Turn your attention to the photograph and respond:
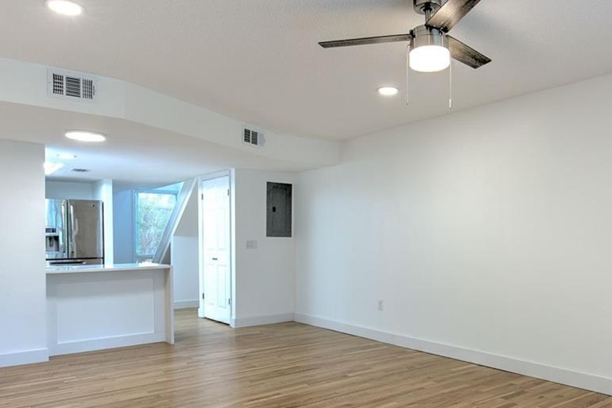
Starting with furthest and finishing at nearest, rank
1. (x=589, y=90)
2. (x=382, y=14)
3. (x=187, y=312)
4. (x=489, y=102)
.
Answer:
(x=187, y=312), (x=489, y=102), (x=589, y=90), (x=382, y=14)

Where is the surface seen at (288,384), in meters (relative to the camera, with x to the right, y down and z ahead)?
(-0.12, 1.56, 4.26)

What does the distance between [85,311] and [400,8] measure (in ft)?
15.5

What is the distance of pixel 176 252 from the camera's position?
360 inches

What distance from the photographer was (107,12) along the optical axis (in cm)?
325

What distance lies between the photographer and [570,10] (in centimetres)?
284

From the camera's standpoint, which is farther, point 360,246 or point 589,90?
point 360,246

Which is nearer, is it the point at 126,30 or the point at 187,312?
the point at 126,30

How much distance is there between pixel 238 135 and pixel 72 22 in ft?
8.21

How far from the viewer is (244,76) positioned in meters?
4.30

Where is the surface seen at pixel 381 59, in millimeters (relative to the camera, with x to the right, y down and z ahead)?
(582, -1024, 3748)

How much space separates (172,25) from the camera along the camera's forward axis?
3.37 metres

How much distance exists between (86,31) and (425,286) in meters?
3.80

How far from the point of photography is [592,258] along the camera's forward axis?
3.77 m

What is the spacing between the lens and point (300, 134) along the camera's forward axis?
6.52m

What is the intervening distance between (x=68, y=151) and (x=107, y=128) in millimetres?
1710

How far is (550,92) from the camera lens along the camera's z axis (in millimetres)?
4235

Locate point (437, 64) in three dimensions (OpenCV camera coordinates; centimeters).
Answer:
(70, -71, 264)

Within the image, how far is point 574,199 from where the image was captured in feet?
13.0

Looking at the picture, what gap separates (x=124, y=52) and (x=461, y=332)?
150 inches

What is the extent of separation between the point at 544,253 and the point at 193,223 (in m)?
6.25

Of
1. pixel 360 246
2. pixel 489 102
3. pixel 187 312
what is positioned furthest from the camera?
pixel 187 312
